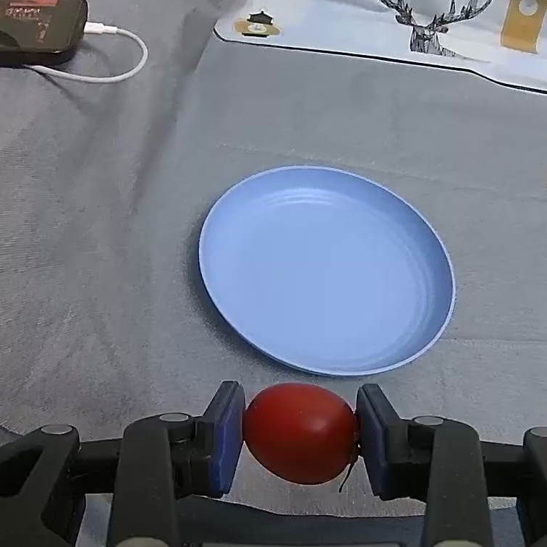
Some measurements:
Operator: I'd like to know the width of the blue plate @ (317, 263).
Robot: It measures about 20.0 cm.
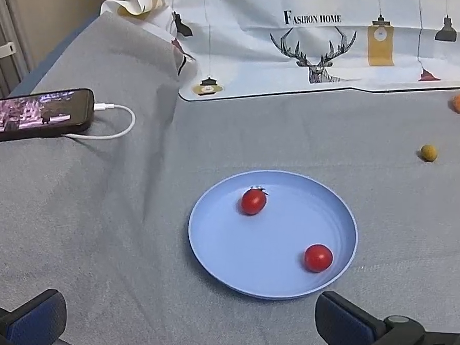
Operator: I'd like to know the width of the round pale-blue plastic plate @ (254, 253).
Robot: It measures about 20.1 cm.
